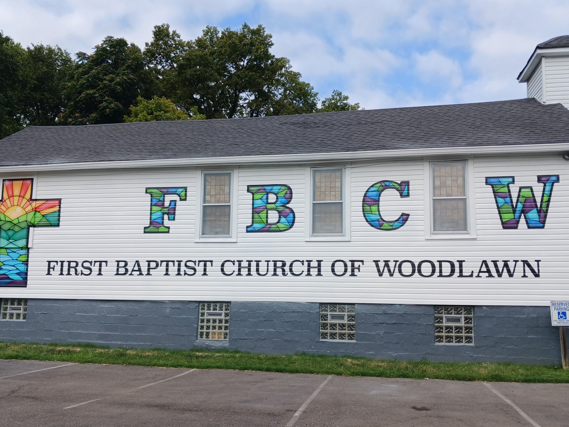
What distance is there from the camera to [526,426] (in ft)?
24.5

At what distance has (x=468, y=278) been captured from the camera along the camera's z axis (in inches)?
519

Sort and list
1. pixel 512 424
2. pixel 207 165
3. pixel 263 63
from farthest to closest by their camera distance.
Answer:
pixel 263 63 → pixel 207 165 → pixel 512 424

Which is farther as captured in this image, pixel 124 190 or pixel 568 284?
pixel 124 190

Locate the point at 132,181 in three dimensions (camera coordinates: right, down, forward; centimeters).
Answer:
(-417, -86, 1535)

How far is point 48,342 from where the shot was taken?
1514 centimetres

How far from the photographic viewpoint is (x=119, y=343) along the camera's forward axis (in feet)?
48.5

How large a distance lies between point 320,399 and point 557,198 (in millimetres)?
7738

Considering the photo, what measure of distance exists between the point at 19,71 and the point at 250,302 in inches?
918

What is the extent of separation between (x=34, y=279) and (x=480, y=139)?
12374mm

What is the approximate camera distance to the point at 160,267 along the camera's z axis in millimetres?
14805

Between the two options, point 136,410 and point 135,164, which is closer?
point 136,410

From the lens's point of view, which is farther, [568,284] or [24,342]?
[24,342]

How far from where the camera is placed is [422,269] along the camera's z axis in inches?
529

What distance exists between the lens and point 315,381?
1097cm

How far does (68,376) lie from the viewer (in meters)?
11.1

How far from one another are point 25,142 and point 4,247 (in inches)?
164

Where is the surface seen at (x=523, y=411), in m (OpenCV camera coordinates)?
(3.58, 2.97, 8.35)

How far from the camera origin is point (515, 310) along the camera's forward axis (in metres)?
12.9

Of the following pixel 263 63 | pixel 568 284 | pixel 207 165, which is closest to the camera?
pixel 568 284

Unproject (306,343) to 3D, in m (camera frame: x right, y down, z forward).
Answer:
(0.54, 3.20, 13.75)

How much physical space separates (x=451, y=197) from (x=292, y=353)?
545 centimetres

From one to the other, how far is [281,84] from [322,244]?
3051 cm
